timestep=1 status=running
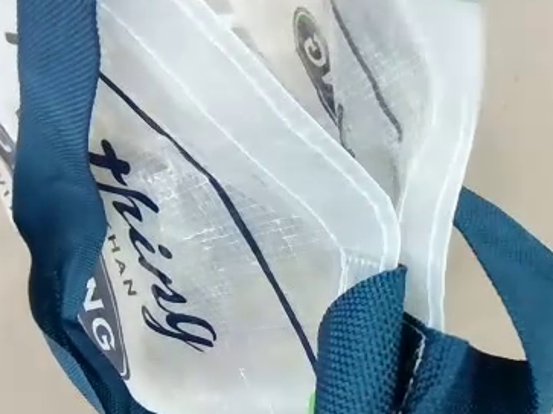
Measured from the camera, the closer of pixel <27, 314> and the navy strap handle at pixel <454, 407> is the navy strap handle at pixel <454, 407>.
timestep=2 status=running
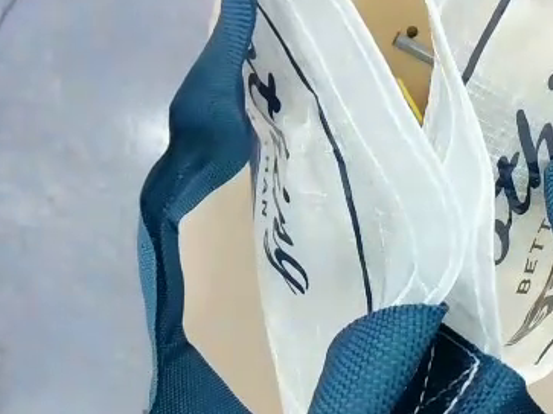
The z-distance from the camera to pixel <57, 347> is 1478 mm.
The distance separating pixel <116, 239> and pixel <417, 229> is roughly 1360 mm.
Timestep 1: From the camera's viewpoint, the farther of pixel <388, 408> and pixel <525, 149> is pixel <525, 149>.
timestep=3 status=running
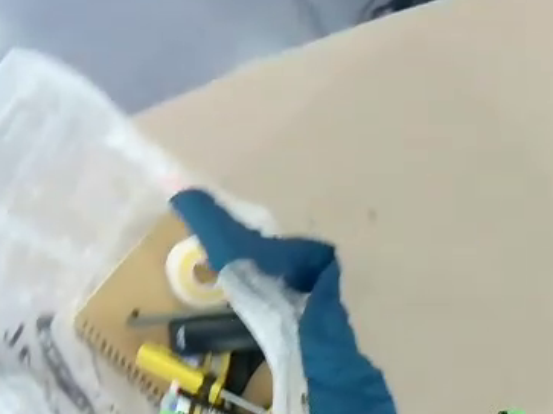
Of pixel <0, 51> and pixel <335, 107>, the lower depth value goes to pixel <335, 107>.
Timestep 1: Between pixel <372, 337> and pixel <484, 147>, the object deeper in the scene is pixel <484, 147>.
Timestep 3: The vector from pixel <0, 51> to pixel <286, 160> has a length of 1082 mm.
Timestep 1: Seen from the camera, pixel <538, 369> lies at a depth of 81 mm.
